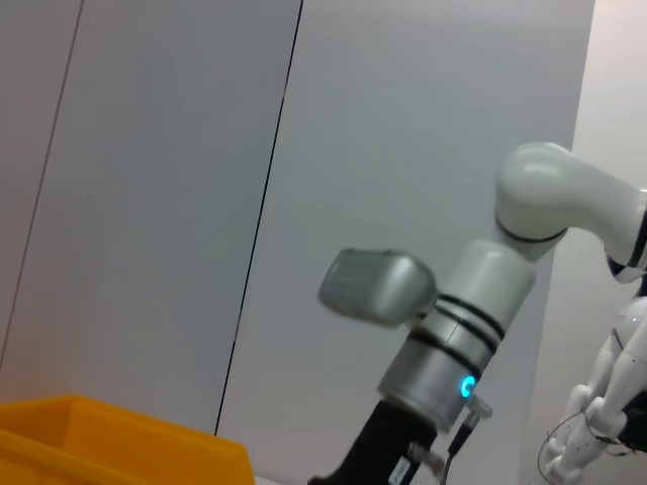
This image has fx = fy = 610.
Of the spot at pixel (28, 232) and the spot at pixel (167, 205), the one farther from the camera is the spot at pixel (167, 205).
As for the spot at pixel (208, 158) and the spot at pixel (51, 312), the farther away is the spot at pixel (208, 158).
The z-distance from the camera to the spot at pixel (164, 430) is 54.4 centimeters.
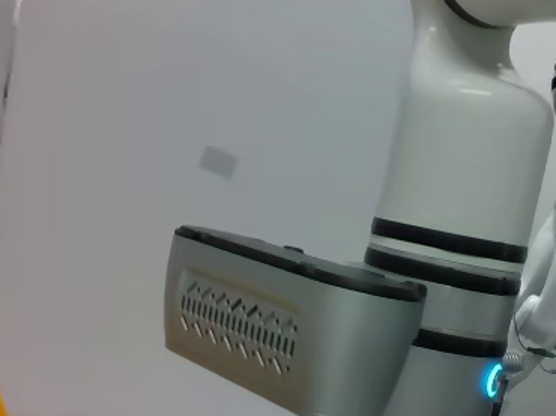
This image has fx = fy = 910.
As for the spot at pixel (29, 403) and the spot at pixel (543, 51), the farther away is the spot at pixel (543, 51).
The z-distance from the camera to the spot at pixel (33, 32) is 81.4 centimeters.
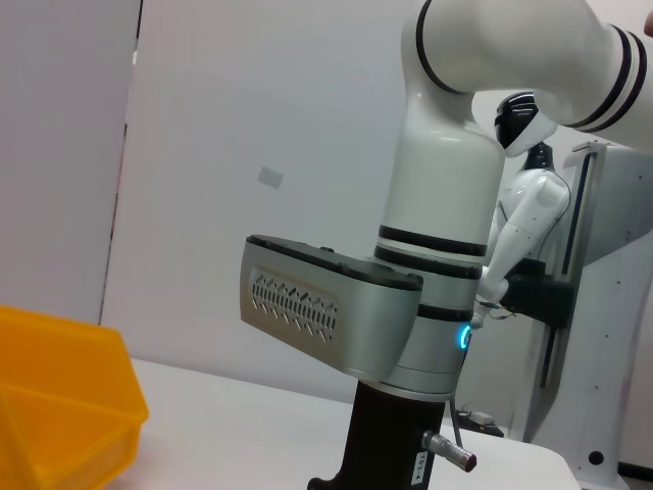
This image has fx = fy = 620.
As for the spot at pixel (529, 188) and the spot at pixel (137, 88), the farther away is the spot at pixel (529, 188).
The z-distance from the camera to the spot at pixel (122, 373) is 48.7 centimeters.
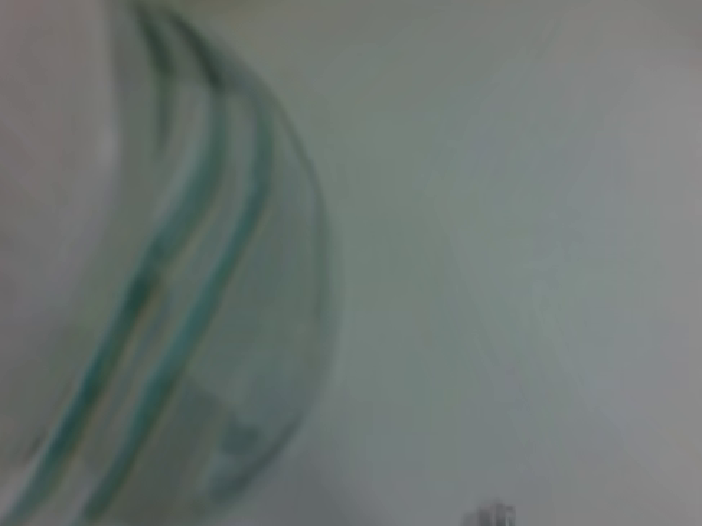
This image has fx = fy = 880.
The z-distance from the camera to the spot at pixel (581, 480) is 20.4 centimeters.
